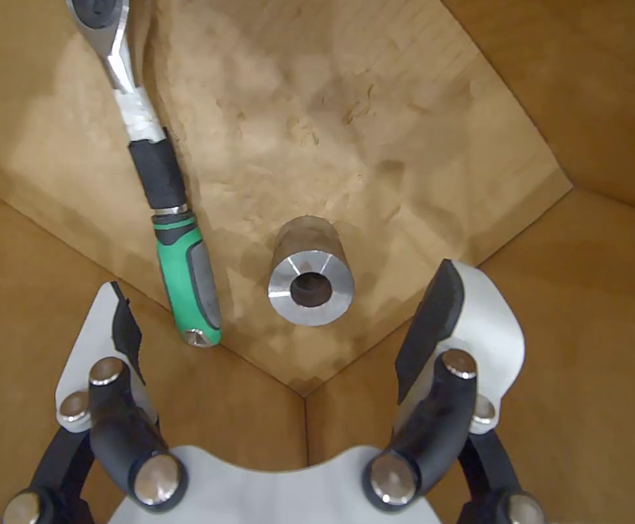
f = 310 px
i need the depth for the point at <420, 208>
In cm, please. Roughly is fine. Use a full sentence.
The point at <420, 208> lies at roughly 18 cm from the camera.
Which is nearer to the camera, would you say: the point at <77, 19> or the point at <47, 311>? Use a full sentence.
Looking at the point at <77, 19> and the point at <47, 311>, the camera sits closer to the point at <77, 19>.
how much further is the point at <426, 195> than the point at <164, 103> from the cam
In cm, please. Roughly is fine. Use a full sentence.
The front-to-back separation from the point at <164, 103> back to the point at <426, 195> is 3 cm.
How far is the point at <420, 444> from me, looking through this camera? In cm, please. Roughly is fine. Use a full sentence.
The point at <420, 444> is at a depth of 7 cm.
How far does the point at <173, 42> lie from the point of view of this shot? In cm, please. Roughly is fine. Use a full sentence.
By my estimate, the point at <173, 42> is 13 cm from the camera.
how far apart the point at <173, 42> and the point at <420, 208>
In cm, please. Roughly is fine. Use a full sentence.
In the real scene, the point at <173, 42> and the point at <420, 208> are separated by 15 cm, point to point.
